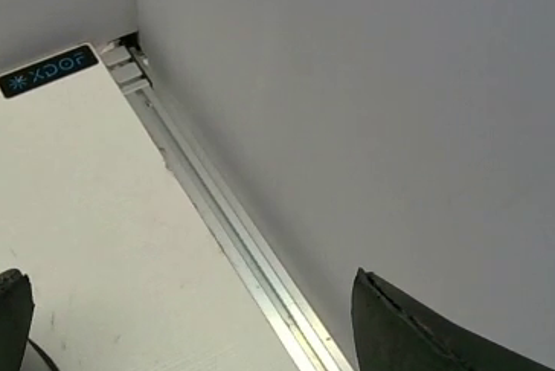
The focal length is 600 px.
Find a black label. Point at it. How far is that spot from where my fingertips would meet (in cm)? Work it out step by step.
Where the fingertips would meet: at (190, 286), depth ~ 14.9 cm
Black label: at (78, 58), depth ~ 67.2 cm
Ahead = object depth - fingertip depth = 67.2 - 14.9 = 52.3 cm
Right of the fingertips ~ -14.8 cm
Down from the fingertips ~ -19.8 cm
Distance = sqrt(ahead**2 + right**2 + down**2) = sqrt(52.3**2 + (-14.8)**2 + (-19.8)**2) = 57.8 cm
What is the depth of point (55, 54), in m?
0.673
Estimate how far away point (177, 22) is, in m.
0.581
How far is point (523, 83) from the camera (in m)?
0.255
